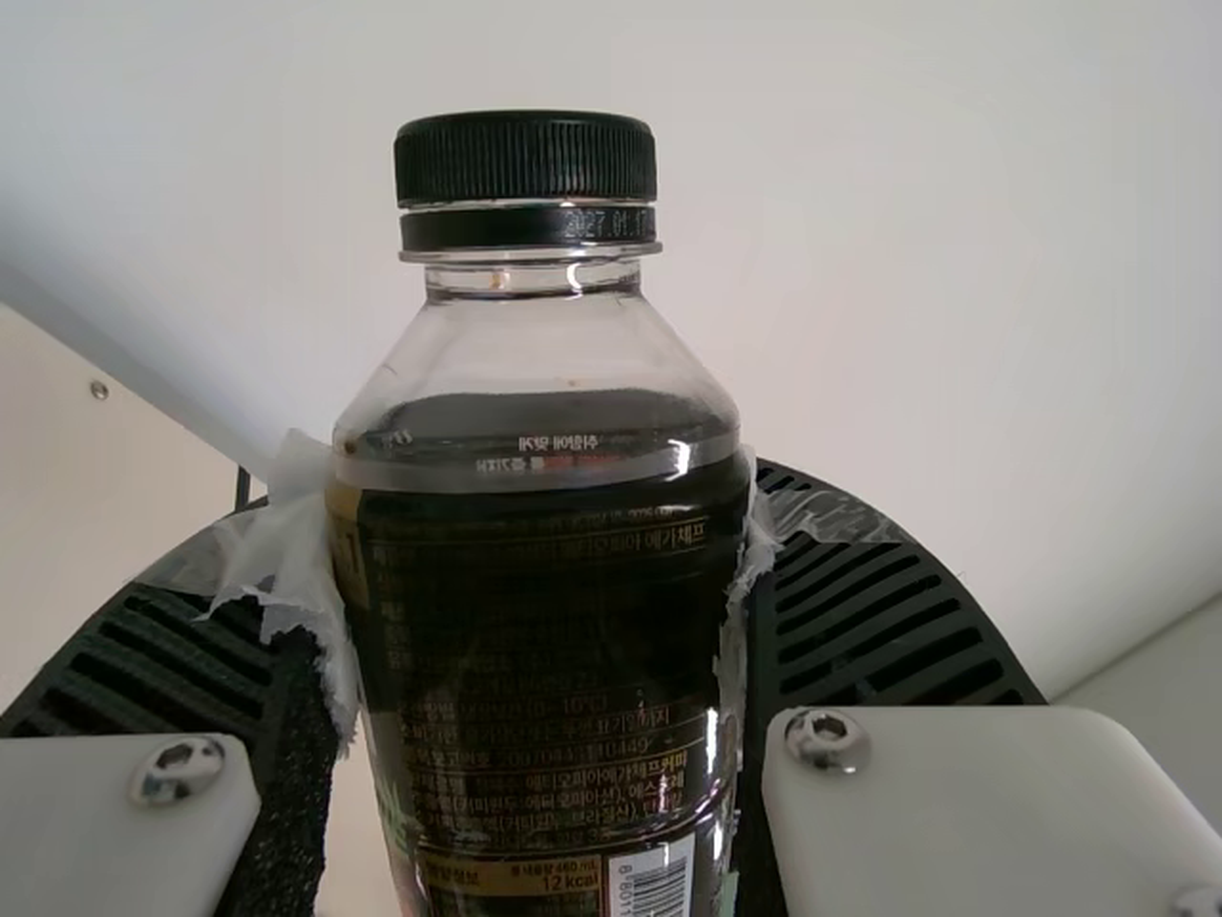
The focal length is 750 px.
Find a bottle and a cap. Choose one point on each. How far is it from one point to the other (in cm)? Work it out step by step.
Bottle: at (537, 495), depth: about 8.6 cm
Cap: at (587, 161), depth: about 9.4 cm
Difference across the image: about 4.2 cm
Depth difference = 9.4 - 8.6 = 0.8 cm
Straight-line distance = sqrt(difference across the image^2 + depth difference^2) = sqrt(4.2^2 + 0.8^2) = 4.3 cm
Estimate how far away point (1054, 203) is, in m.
0.608
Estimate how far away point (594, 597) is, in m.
0.088
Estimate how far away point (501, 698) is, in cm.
9.0
